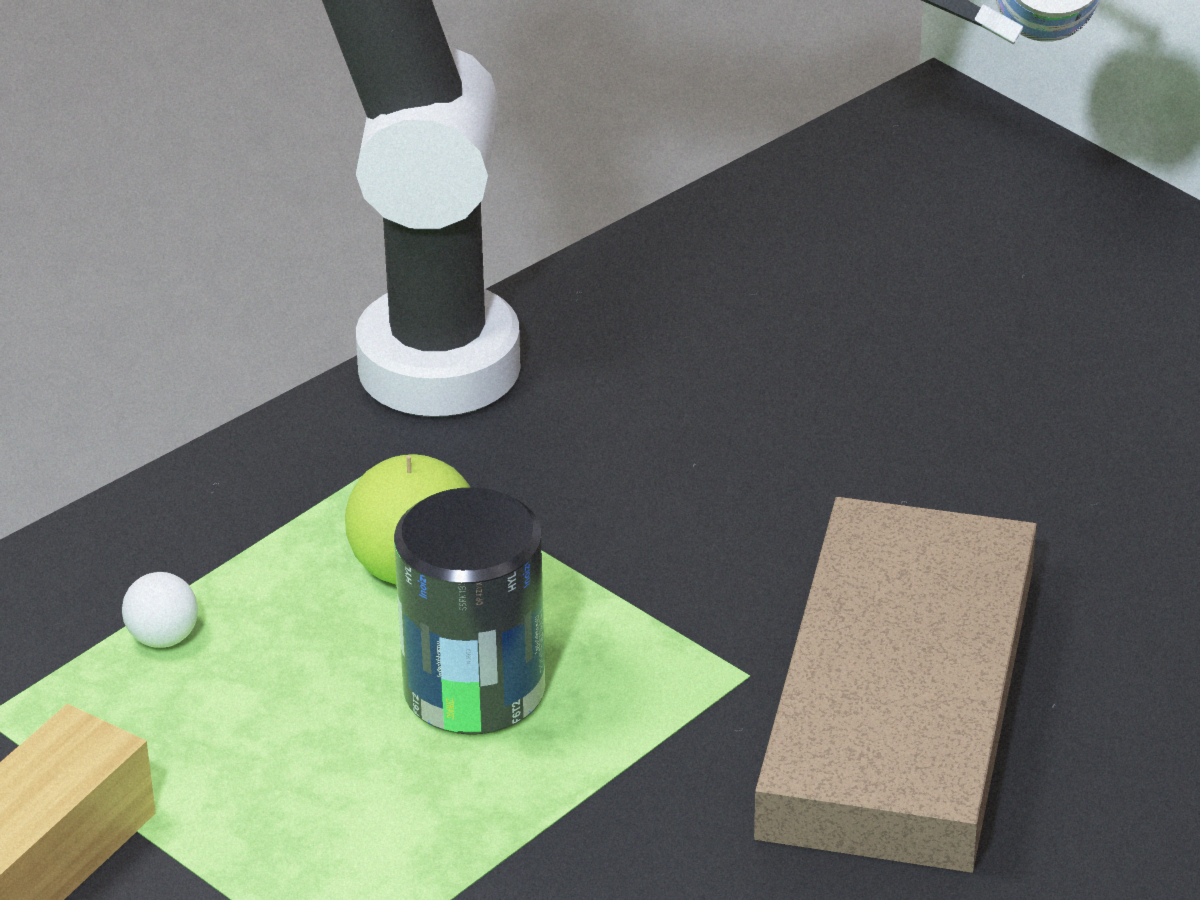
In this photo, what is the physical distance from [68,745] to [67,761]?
1.1 cm

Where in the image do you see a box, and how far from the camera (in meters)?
(897, 685), 1.747 meters

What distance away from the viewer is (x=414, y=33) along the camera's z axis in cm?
185.2

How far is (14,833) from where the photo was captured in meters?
1.647

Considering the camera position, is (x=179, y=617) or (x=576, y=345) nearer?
(x=179, y=617)

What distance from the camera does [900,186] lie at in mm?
2165

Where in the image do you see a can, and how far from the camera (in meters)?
(470, 610), 1.714 meters

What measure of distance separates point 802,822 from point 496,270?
5.129 feet

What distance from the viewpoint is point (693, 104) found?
3.427m

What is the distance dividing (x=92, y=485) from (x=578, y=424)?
1072 millimetres

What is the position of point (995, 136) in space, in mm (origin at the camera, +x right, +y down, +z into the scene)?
(253, -201, 2209)

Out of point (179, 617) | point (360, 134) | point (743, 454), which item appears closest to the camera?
point (179, 617)

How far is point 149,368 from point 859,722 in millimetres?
1481

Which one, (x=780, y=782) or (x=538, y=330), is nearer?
(x=780, y=782)

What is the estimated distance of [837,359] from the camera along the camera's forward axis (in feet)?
6.636

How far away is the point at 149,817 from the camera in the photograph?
67.86 inches

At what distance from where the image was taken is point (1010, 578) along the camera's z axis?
71.32 inches

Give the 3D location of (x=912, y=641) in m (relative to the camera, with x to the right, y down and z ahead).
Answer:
(0.161, 0.099, 1.773)

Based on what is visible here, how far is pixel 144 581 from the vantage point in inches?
71.24
